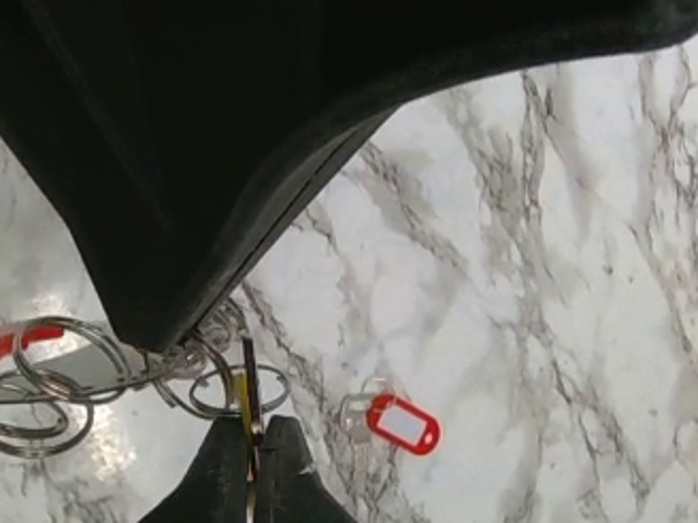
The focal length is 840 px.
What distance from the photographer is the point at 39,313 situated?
347 millimetres

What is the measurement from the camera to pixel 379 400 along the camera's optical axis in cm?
42.8

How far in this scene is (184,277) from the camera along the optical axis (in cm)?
13.2

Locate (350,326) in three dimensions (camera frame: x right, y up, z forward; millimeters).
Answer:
(0, -33, 418)

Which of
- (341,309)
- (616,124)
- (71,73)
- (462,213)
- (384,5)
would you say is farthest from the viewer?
(616,124)

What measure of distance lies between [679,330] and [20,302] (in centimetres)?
39.7

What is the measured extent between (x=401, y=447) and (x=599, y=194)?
0.615ft

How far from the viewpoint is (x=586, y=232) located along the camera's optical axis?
49.1cm

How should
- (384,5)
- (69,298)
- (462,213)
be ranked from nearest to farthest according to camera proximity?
(384,5), (69,298), (462,213)

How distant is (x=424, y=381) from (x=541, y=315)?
0.276ft

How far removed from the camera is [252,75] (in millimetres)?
101

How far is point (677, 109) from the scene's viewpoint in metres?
0.520

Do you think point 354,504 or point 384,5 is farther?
point 354,504

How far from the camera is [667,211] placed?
1.712 ft

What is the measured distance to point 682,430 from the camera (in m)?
0.545

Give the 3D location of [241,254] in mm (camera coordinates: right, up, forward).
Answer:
(-17, 1, 130)

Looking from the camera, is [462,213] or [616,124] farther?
[616,124]

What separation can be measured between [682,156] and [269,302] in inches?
11.20

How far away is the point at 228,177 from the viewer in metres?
0.114

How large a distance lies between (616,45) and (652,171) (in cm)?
47.3

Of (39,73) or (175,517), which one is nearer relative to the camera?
(175,517)

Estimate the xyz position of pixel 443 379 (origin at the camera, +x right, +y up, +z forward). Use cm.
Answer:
(5.0, -6.4, 44.8)

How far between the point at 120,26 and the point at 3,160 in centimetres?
24.9
